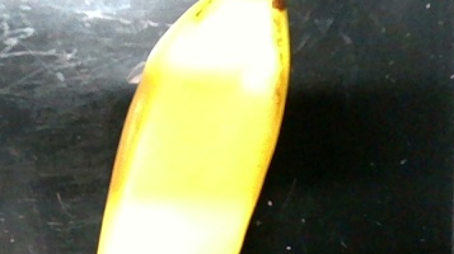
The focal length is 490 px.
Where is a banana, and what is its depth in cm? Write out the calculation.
Pixel: (204, 118)
Edge pixels: (109, 192), (245, 228)
Apparent size = √((245 − 109)² + (228 − 192)²) = 141 px
Real size ≈ 3.3 cm
Distance = focal length × real size ÷ apparent size = 490 × 3.3 ÷ 141 = 11.5 cm
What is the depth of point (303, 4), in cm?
13.4
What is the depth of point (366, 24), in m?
0.136
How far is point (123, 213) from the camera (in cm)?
11.2
